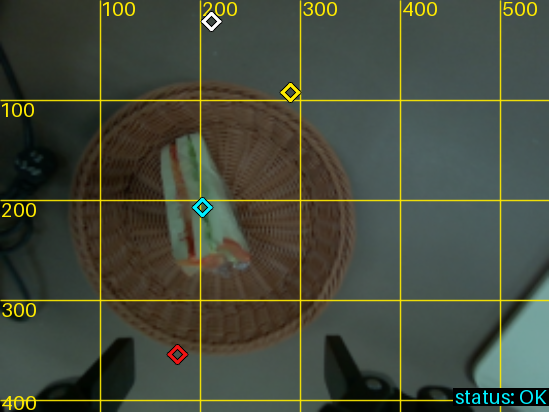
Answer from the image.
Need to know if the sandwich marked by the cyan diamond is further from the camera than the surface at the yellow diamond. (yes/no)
No

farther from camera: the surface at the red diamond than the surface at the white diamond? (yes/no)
Yes

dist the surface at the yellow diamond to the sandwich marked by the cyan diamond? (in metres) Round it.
0.16 metres

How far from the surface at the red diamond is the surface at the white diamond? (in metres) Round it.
0.40 metres

